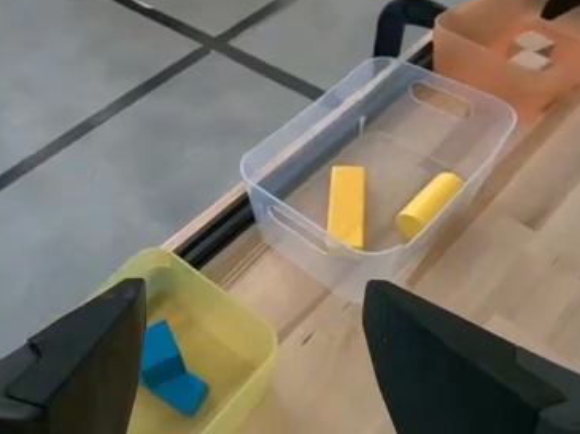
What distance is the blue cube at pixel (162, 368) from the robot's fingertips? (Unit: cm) I estimate 25.5 centimetres.
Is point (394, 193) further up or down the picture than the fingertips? In the picture, point (394, 193) appears further up.
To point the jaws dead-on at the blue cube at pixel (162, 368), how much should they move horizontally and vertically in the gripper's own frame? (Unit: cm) Aligning the claw with the blue cube at pixel (162, 368) in the gripper frame takes 4.8 centimetres to the left and 15.9 centimetres down.
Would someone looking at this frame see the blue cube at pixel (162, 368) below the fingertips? Yes.
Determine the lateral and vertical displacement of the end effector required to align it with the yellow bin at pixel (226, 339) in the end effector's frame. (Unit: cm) Move the gripper 0.5 centimetres to the left and 16.5 centimetres down.
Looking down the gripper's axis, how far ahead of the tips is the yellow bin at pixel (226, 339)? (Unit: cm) I'd say 23.8 centimetres.
